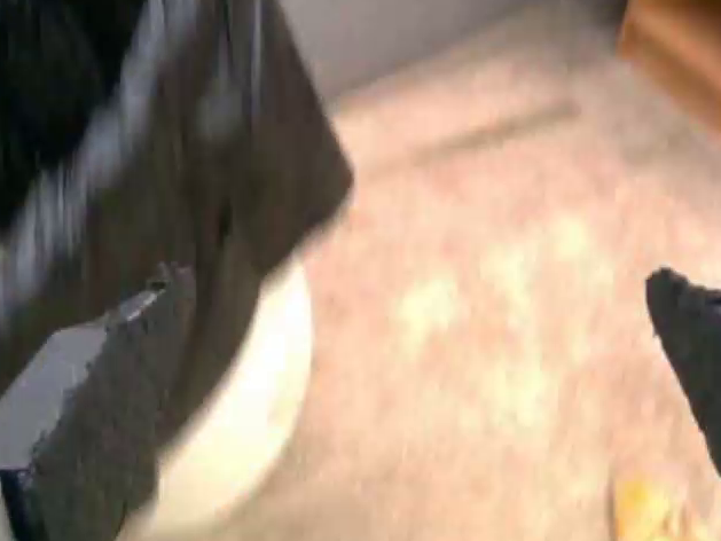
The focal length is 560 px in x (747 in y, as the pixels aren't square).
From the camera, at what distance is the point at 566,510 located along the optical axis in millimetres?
549

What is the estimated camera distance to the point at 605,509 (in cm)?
55.3

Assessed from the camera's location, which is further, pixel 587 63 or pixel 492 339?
pixel 587 63

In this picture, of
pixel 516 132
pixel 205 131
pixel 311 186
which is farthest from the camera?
pixel 516 132

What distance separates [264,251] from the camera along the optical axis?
0.28m

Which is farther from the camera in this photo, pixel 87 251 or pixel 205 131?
pixel 205 131

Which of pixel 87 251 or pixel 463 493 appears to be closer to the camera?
pixel 87 251

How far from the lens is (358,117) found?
92.6 cm

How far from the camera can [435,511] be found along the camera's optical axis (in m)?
0.54

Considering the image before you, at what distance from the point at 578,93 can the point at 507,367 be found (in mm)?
557

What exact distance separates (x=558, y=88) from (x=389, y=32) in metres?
0.34

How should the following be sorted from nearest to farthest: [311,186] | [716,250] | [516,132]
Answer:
[311,186], [716,250], [516,132]

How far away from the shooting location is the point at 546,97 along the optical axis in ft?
3.31

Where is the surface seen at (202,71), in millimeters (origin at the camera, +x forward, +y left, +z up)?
(220, 61, 58)

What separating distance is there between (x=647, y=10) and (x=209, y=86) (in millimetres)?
1105

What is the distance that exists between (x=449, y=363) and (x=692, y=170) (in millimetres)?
565

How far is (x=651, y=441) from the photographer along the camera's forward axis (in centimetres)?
60.3

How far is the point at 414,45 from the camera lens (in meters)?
1.00

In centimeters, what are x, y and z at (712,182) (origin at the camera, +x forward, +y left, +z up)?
(89.4, -58.2, 10.8)

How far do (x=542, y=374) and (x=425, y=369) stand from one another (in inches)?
5.51

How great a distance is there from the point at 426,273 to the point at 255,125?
19.81 inches

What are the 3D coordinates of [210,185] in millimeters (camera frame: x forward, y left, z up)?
(233, 62, 26)

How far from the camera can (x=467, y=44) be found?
3.611ft
